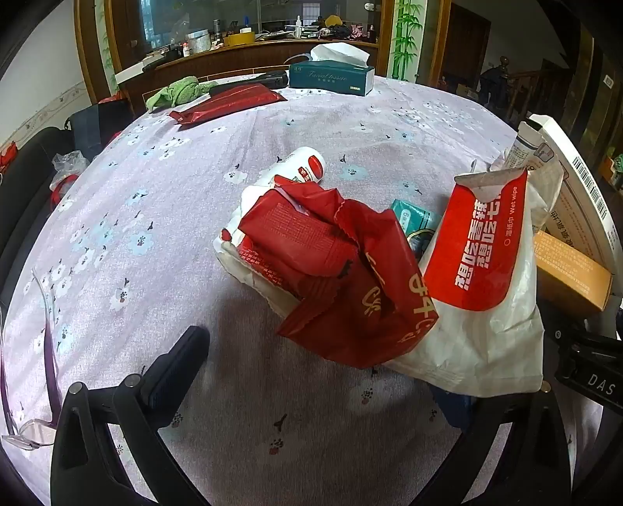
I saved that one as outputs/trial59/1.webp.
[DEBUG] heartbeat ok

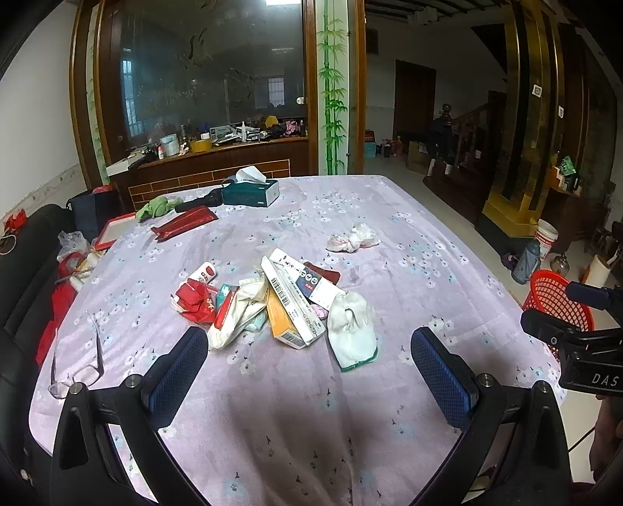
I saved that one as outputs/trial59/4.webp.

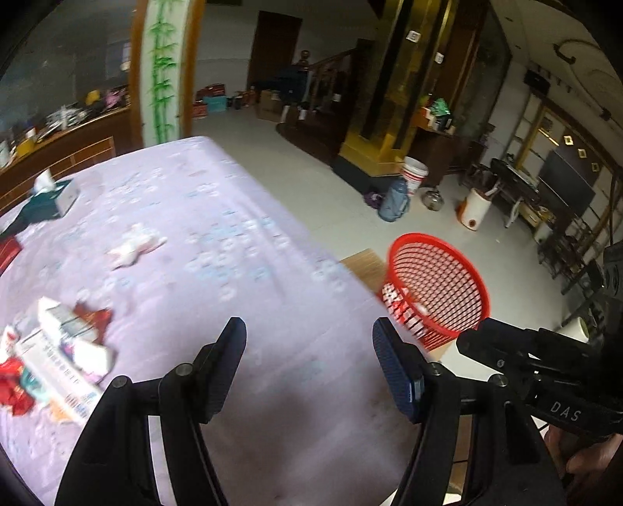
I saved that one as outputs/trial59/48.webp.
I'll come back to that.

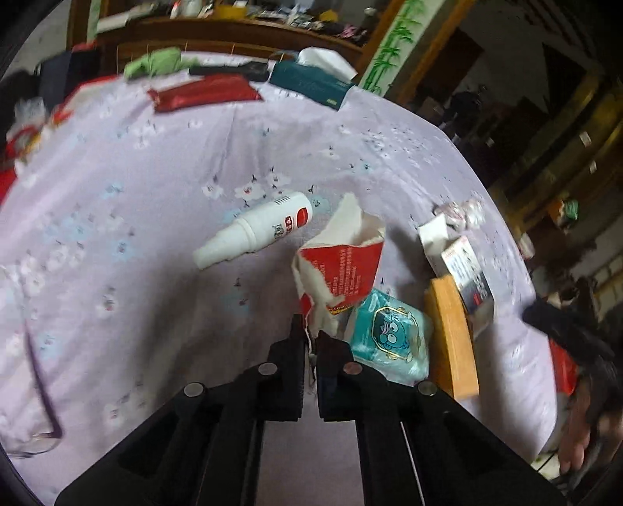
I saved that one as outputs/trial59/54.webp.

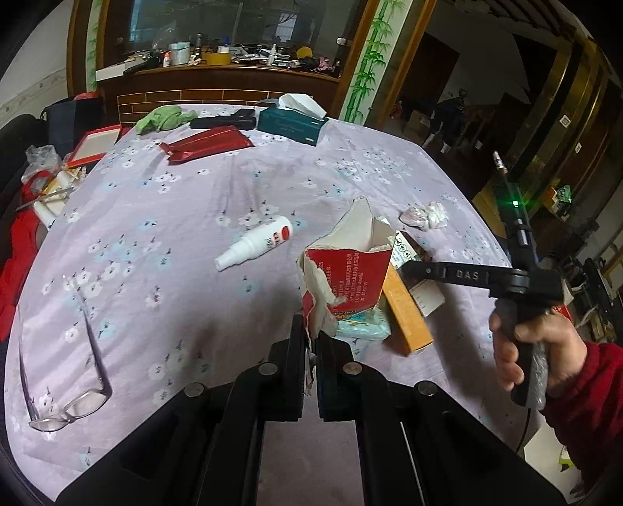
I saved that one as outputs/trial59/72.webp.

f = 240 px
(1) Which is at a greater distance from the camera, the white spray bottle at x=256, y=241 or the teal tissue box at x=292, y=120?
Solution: teal tissue box
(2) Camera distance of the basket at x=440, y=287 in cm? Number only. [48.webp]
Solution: 43.8
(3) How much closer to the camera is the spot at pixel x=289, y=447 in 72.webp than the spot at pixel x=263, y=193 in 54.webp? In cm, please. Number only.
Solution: 6.0
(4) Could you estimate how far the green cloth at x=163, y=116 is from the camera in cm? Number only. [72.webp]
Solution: 38.9
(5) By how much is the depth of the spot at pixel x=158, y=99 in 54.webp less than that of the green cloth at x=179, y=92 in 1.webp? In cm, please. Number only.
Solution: 10.1
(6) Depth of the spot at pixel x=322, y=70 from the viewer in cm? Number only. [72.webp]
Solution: 84.7
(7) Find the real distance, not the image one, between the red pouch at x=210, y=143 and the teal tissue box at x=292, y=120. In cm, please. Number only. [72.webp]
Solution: 18.6
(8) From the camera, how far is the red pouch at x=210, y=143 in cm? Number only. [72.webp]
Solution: 38.3
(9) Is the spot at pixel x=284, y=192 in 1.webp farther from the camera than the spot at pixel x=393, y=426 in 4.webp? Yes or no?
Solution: no
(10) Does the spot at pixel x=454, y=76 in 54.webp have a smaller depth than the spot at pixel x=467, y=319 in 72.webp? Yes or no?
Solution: no
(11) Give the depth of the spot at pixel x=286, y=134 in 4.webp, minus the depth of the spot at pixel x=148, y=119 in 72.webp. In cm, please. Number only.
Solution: 75.8
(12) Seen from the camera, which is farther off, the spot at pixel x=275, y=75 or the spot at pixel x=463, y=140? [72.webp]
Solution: spot at pixel x=463, y=140
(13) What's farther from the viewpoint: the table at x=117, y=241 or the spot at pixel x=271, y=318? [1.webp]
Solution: table at x=117, y=241
